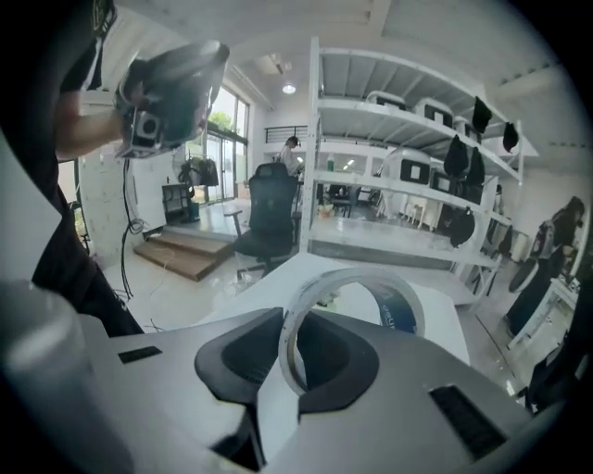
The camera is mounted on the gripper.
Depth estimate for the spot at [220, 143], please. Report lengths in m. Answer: Approximately 3.764 meters
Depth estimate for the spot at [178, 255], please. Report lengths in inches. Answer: Approximately 57.9 inches
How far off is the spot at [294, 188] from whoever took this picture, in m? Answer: Approximately 1.329 meters
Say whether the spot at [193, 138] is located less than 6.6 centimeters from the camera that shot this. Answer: No
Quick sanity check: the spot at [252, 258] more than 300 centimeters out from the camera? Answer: No
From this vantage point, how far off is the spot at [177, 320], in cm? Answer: Approximately 82.7 centimeters
